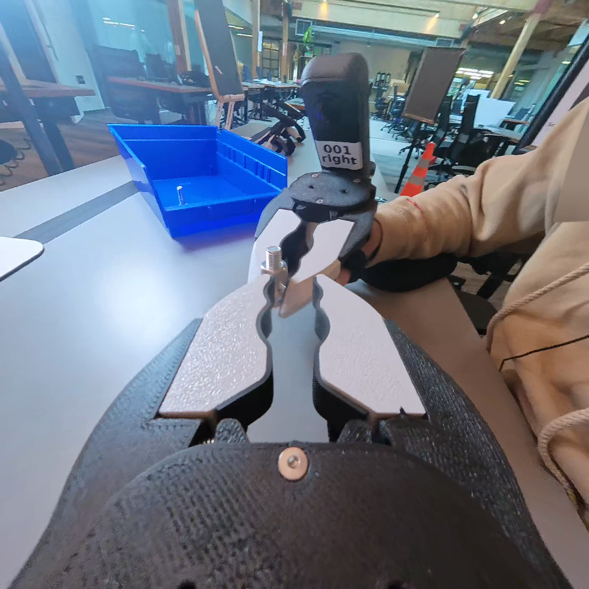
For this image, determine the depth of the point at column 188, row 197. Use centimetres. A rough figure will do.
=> The point at column 188, row 197 has a depth from the camera of 49 centimetres.
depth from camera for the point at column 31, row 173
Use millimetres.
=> The point at column 31, row 173 is at a depth of 2265 millimetres.
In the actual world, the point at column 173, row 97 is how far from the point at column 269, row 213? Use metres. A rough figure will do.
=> The distance separating the point at column 173, row 97 and the point at column 269, row 213 is roughly 3.75 metres.
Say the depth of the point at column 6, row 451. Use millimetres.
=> Measured from the camera, the point at column 6, row 451 is 161 millimetres away.
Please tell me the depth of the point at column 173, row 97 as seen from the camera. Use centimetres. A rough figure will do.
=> The camera sees the point at column 173, row 97 at a depth of 289 centimetres.
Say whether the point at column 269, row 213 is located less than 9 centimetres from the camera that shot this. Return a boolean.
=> False
